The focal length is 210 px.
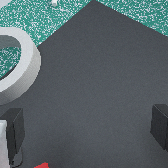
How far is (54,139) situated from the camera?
210 millimetres

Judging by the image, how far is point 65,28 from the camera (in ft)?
0.93

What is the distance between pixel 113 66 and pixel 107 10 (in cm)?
9.2

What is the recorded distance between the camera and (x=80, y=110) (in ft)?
0.72

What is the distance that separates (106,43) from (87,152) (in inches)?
5.14

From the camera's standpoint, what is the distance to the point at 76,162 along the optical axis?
0.20m

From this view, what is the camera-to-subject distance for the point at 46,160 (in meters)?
0.20

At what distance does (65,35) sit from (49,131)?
131 mm

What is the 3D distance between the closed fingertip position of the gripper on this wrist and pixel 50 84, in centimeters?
11.3

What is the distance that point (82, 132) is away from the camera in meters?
0.21

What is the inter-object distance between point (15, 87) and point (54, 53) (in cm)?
6.8

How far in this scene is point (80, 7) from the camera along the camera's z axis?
300mm

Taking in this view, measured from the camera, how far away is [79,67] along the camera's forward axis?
0.810 ft

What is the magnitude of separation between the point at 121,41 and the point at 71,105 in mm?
99

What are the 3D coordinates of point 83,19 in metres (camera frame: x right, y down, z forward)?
(-0.001, -0.089, 0.286)

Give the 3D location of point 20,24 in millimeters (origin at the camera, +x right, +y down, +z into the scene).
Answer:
(-96, -91, 312)

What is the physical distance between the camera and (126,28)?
0.26 m

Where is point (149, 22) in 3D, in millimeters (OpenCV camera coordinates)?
(80, -76, 259)
